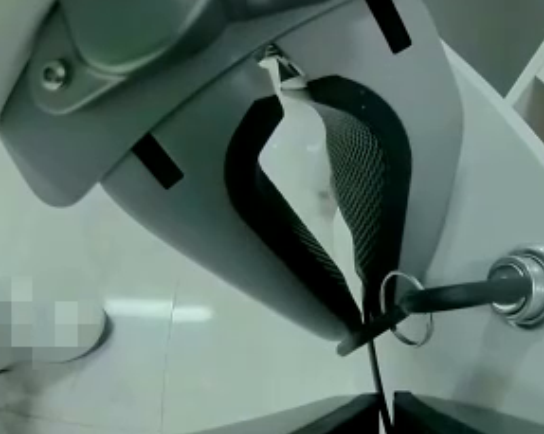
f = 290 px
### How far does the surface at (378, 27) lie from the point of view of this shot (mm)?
82 millimetres

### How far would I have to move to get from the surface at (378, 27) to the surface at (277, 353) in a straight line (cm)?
40.3 centimetres

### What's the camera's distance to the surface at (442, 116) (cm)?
9.0 centimetres

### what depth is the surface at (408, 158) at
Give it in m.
0.097 metres

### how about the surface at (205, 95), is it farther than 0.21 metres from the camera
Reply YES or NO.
NO

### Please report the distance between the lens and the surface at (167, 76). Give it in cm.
8.4 centimetres

